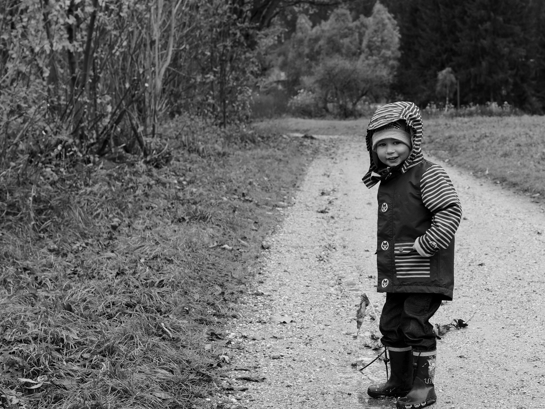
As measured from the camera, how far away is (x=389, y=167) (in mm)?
3397

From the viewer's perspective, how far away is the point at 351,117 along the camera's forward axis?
30.6 m

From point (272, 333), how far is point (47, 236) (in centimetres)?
286

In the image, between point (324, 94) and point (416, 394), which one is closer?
point (416, 394)

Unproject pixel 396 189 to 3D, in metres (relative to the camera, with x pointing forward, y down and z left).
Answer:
(3.39, -0.09, -0.69)

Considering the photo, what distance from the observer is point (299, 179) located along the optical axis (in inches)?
463

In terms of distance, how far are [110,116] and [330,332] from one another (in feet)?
17.2

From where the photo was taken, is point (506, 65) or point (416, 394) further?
point (506, 65)

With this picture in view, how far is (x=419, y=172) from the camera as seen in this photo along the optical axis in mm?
3345

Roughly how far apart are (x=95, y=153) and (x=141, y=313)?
4.68m

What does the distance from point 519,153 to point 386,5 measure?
162 ft

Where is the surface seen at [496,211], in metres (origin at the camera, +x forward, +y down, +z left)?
(8.58, 0.10, -3.18)

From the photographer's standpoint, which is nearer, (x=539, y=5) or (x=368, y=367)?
(x=368, y=367)

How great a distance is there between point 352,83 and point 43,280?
90.8 ft

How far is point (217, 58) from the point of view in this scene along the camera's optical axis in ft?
47.9

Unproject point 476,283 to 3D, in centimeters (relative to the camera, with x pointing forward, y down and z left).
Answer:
(561, 73, -189)

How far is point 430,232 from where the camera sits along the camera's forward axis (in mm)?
3198

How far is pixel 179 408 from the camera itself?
11.3ft

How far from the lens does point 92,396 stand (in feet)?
11.0

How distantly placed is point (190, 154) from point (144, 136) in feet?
5.27

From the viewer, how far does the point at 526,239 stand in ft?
23.1

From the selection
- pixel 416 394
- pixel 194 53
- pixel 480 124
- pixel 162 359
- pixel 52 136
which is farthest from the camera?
pixel 480 124

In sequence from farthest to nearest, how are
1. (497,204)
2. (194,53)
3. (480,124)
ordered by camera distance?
(480,124) → (194,53) → (497,204)
